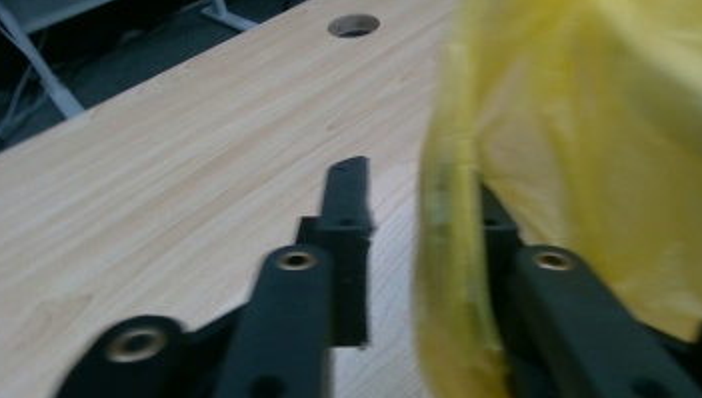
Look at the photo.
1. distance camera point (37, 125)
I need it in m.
About 1.562 meters.
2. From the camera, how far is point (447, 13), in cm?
About 40.3 centimeters.
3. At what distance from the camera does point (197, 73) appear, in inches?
About 14.9 inches.
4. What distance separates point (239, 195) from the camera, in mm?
About 268 millimeters.
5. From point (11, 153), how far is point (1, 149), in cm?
About 149.0 centimeters.
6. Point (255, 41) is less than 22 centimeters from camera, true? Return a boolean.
False
